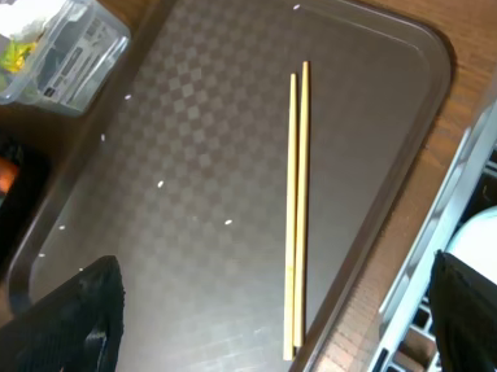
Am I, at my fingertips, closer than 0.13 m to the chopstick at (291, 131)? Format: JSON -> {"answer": false}
